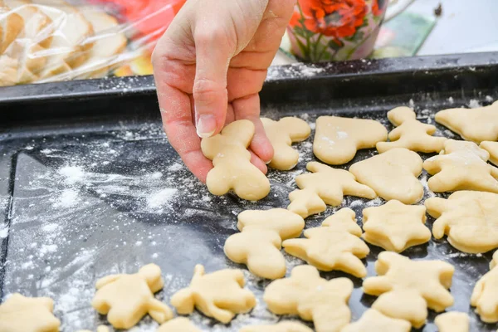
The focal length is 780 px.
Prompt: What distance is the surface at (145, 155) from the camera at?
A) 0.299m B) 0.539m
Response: B

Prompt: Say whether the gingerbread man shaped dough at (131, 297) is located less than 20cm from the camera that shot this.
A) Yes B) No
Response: B

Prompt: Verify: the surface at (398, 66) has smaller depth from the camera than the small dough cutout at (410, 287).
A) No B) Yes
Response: A

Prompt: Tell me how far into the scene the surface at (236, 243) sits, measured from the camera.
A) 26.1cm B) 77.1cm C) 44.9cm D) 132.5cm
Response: C

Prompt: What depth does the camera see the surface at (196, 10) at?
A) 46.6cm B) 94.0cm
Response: A

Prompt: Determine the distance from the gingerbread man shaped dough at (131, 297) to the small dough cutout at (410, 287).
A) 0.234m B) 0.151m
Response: B

